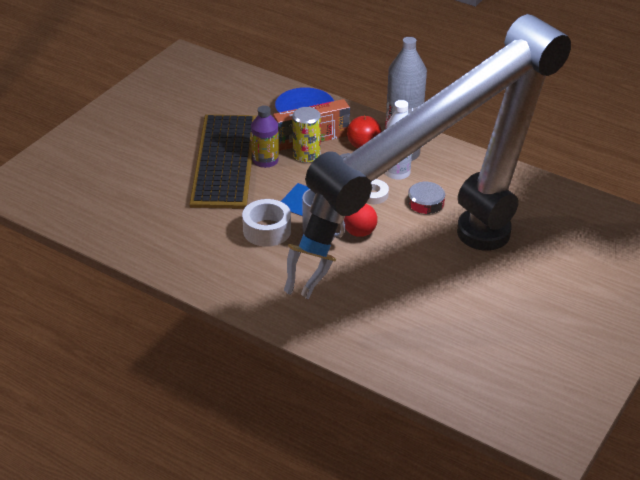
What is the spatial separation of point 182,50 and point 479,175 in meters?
1.052

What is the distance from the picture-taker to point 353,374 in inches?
90.63

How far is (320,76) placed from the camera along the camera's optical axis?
4231 millimetres

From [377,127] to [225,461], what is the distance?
2.960 ft

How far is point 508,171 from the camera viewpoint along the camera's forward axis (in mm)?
2489

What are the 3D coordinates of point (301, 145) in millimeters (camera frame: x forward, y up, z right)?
(2786, 224, -44)

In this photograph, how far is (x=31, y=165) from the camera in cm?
280.5

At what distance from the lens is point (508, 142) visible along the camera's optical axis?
2448 mm

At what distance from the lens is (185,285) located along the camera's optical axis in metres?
2.492

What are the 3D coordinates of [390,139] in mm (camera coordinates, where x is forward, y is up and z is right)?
(2277, 195, 136)

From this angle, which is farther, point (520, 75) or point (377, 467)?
point (377, 467)

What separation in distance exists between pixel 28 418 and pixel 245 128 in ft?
3.047

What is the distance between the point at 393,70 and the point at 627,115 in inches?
64.49

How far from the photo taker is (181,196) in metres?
2.720

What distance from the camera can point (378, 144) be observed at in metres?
2.275

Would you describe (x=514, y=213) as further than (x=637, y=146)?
No
